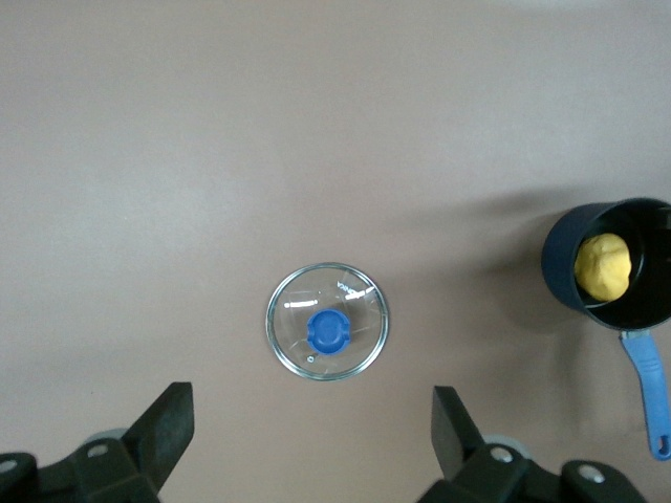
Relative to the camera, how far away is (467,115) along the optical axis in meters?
0.56

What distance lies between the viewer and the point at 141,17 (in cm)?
52.8

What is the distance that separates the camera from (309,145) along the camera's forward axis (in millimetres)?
554

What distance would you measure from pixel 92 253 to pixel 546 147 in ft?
2.13

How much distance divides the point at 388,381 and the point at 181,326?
308 millimetres

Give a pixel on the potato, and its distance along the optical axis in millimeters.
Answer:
[604,265], 520 millimeters

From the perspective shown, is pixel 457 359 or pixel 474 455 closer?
pixel 474 455

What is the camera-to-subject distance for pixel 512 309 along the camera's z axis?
1.939 ft

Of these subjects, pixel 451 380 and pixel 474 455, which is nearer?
pixel 474 455

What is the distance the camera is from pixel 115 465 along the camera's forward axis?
0.10 meters

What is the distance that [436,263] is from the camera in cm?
58.0

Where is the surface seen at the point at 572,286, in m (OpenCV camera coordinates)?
(0.294, 0.038, 0.507)

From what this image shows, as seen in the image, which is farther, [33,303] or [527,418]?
[527,418]

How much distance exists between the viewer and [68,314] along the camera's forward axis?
56.6 centimetres

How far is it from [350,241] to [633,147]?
1.395 feet

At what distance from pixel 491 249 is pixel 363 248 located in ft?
0.60

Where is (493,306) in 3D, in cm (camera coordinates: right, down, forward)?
(22.5, 7.3, 58.9)

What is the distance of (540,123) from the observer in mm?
564
